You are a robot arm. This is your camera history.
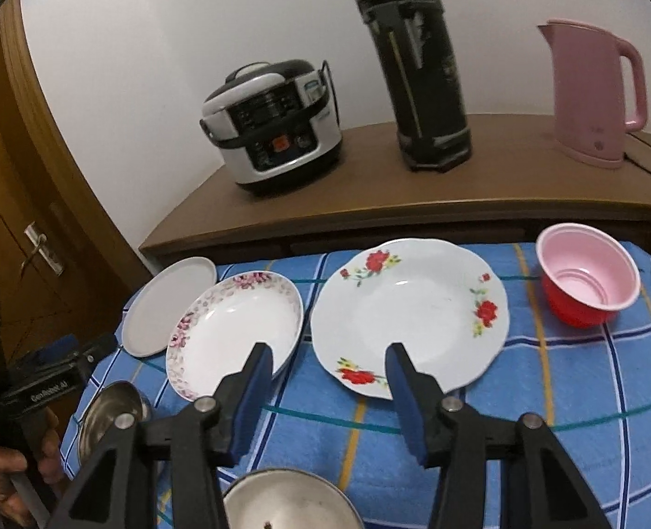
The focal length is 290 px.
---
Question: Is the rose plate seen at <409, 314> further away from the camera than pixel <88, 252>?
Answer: No

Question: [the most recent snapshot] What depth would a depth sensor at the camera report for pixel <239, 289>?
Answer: About 35.1 cm

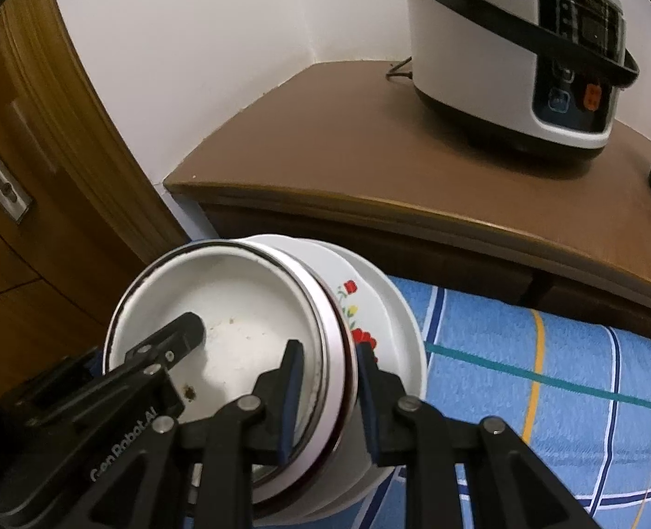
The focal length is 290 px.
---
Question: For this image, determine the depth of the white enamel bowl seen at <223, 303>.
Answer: About 14.6 cm

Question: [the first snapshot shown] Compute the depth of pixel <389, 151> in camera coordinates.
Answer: About 46.4 cm

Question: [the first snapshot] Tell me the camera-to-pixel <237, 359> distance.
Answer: About 28.6 cm

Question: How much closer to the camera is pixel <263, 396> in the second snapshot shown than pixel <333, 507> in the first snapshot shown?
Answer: 7.1 cm

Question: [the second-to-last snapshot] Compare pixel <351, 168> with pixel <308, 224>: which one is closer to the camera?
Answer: Pixel <308, 224>

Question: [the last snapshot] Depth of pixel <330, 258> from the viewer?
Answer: About 17.2 cm

